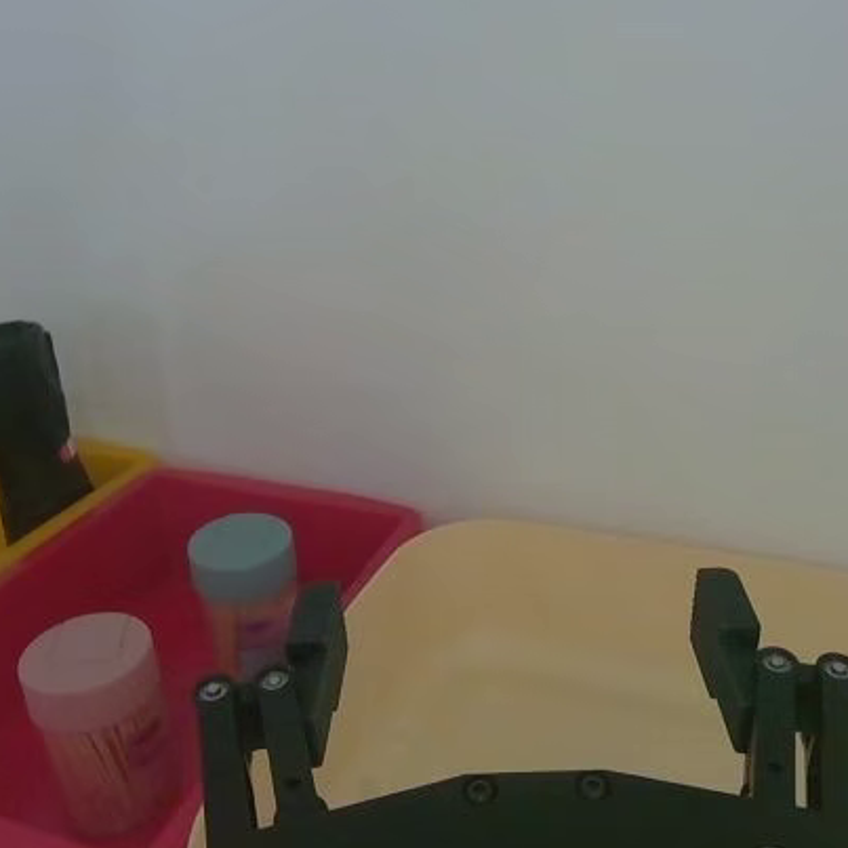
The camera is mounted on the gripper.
The actual length of the pink-lidded round container at (91, 668) is close to 9.0 cm.
